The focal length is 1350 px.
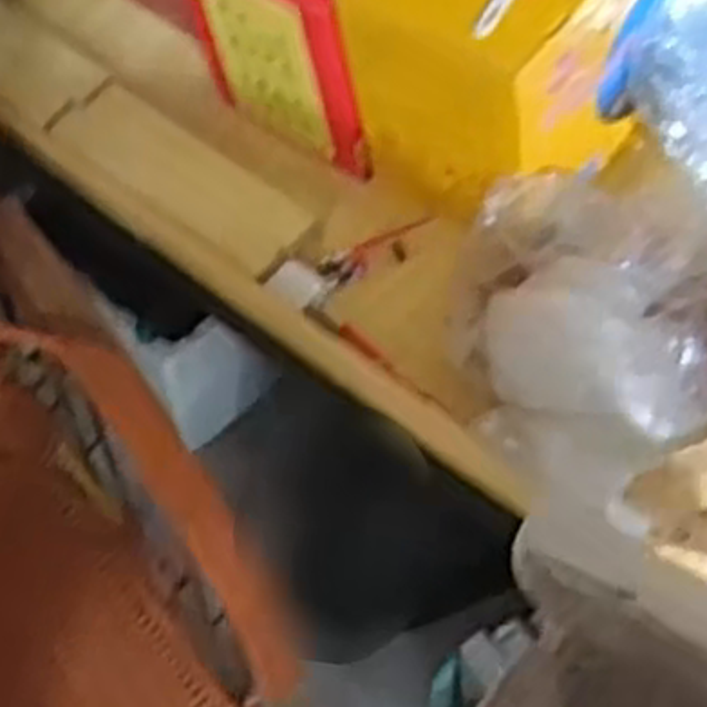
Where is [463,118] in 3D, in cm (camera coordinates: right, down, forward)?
(9.6, -20.5, 116.9)

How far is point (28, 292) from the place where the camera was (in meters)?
1.28

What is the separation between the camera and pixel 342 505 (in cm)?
183.5

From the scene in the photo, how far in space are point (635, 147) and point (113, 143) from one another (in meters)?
0.53

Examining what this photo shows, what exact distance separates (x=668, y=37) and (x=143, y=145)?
53.7cm

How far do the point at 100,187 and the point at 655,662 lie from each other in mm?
1010

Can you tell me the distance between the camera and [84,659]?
1225mm

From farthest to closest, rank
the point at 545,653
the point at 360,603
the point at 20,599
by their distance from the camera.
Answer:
the point at 360,603 → the point at 20,599 → the point at 545,653

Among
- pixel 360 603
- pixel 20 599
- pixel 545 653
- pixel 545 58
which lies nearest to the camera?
pixel 545 653

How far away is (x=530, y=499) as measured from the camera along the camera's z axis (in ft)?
3.62

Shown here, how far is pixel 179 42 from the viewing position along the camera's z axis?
140.6 cm

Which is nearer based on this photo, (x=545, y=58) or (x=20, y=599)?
(x=545, y=58)

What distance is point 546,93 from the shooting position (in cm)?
110.5

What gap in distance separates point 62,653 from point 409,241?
50.5cm

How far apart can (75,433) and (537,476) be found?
61.3 centimetres

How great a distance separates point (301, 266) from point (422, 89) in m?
0.22

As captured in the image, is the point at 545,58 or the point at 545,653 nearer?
the point at 545,653

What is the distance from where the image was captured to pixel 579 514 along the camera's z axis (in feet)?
3.52

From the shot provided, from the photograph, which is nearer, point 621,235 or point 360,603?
point 621,235

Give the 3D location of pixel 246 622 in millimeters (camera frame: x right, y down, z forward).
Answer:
(-99, 246, 1257)

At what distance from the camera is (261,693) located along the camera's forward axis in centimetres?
128.6

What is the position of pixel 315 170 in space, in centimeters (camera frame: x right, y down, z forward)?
(-3.9, -18.6, 135.9)

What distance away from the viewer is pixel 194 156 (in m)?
1.37
